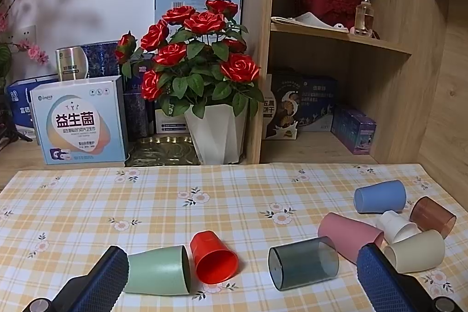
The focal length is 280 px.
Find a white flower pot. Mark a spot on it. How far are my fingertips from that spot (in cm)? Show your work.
Where the fingertips would meet: pixel (241, 238), depth ≈ 13.1 cm
White flower pot: pixel (216, 134), depth ≈ 69.6 cm
Forward = object depth - fingertip depth = 69.6 - 13.1 = 56.5 cm
Right of the fingertips ≈ -6.3 cm
Down from the fingertips ≈ -10.9 cm
Straight-line distance = √(forward² + right² + down²) = √(56.5² + (-6.3)² + (-10.9)²) = 57.9 cm
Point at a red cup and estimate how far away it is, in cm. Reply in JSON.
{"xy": [216, 262], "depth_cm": 42.9}
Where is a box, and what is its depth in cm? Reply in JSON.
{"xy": [80, 115], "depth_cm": 68.3}
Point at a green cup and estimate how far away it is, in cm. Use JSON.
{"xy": [159, 271], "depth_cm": 34.7}
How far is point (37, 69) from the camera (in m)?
0.844
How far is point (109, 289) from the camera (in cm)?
8.9
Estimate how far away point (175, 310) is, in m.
0.356
